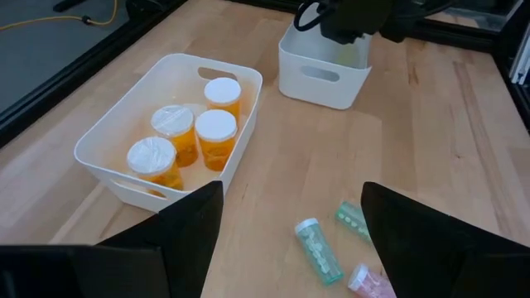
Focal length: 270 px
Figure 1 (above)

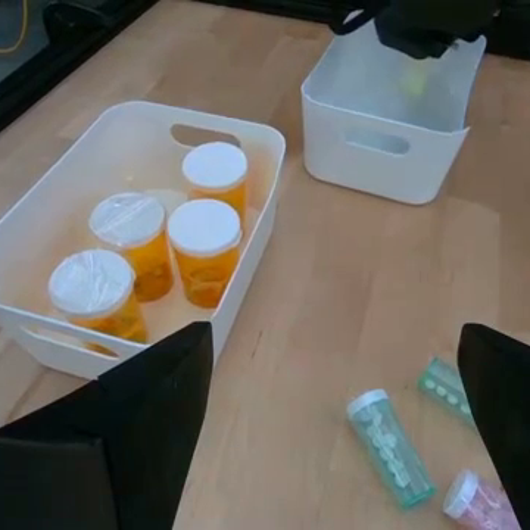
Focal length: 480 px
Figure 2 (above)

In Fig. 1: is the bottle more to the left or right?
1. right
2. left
2
